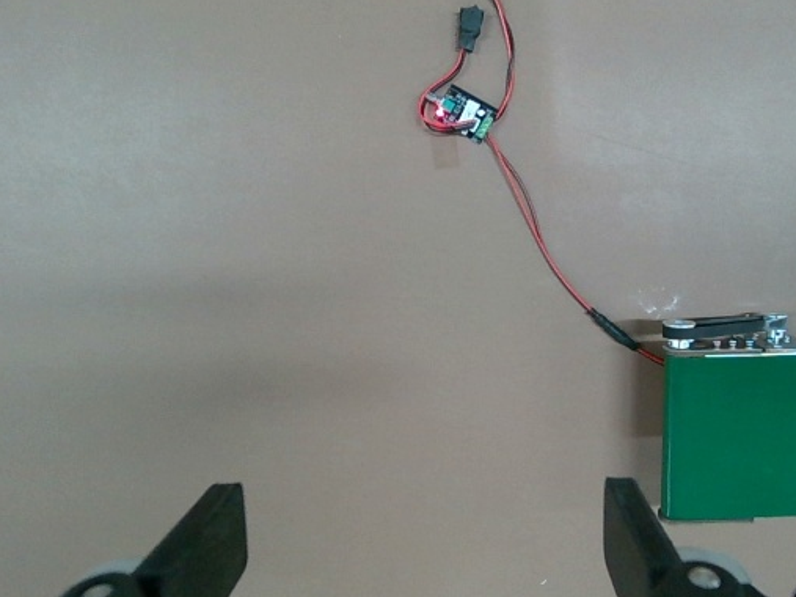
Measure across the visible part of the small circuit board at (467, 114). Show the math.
Actual span ≈ 5.1 cm
Edges: (440, 99), (489, 127)
Apparent span = √((489 - 440)² + (127 - 99)²) = 56 px
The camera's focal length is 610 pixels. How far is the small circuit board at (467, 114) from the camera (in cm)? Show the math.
Distance = focal length · actual span / apparent span = 610 · 5.1 / 56 = 55.6 cm
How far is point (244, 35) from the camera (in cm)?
54.5
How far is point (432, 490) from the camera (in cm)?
59.9
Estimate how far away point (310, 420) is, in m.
0.587
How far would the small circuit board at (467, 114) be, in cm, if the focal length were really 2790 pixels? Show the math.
Distance = focal length · actual span / apparent span = 2790 · 5.1 / 56 = 254.1 cm
